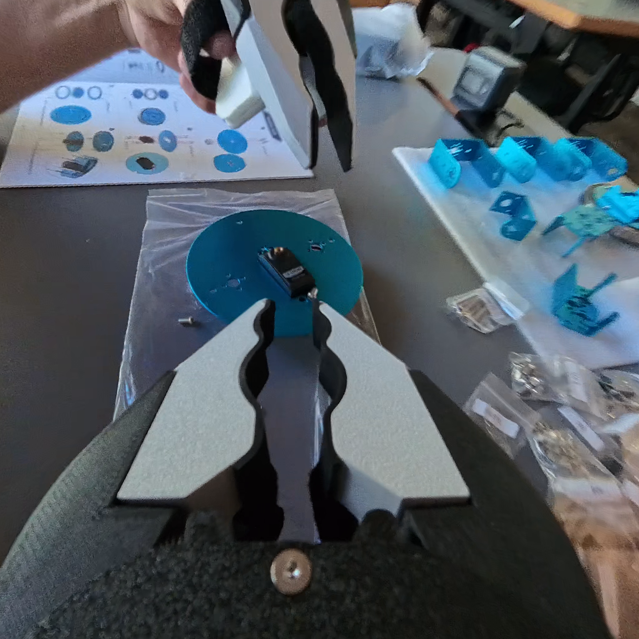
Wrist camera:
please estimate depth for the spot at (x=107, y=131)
13.9 in
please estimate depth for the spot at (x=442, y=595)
1.8 in
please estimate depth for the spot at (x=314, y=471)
7.2 in
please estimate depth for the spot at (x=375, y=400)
3.3 in
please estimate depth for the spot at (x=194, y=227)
11.3 in
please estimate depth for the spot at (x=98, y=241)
10.3 in
